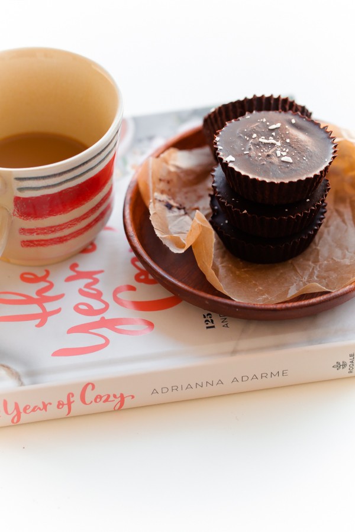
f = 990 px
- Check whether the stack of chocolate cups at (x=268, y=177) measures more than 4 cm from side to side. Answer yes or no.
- Yes.
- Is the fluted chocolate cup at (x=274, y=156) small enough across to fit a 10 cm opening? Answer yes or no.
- Yes.
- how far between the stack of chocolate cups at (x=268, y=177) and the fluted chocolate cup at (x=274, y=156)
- 1.7 cm.
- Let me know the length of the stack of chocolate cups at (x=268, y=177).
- 9.7 cm.
